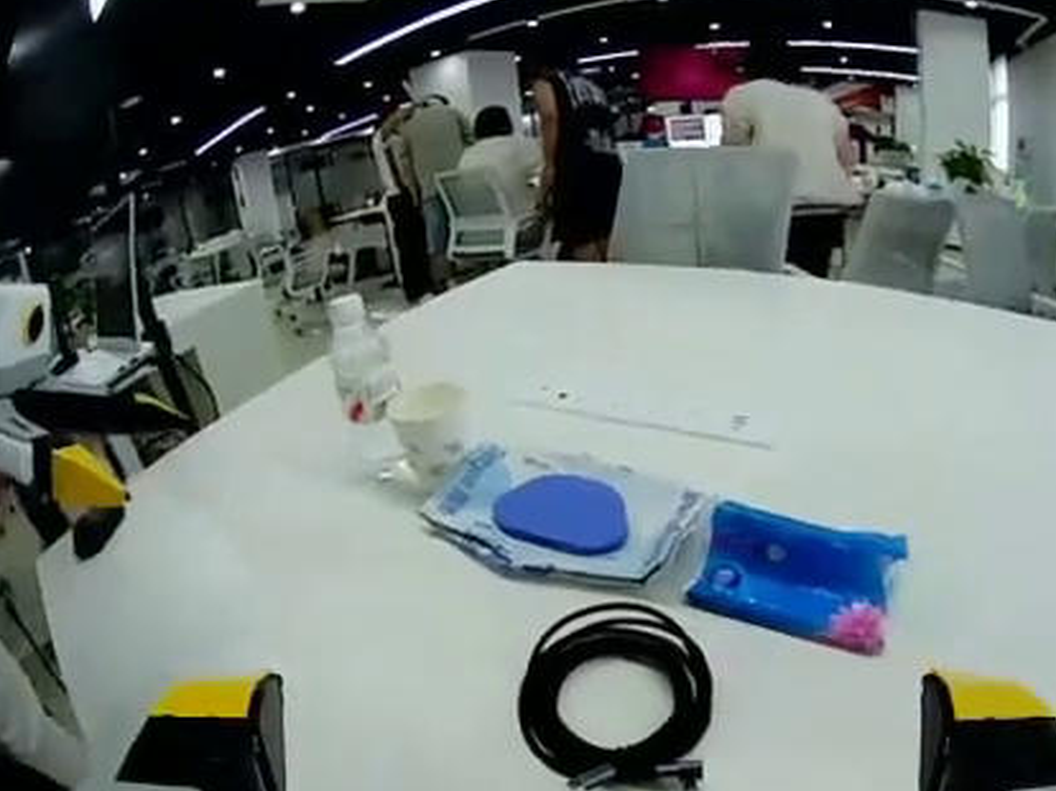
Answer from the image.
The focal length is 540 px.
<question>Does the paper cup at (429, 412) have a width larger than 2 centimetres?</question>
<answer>yep</answer>
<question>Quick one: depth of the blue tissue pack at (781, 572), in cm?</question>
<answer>33.7 centimetres</answer>
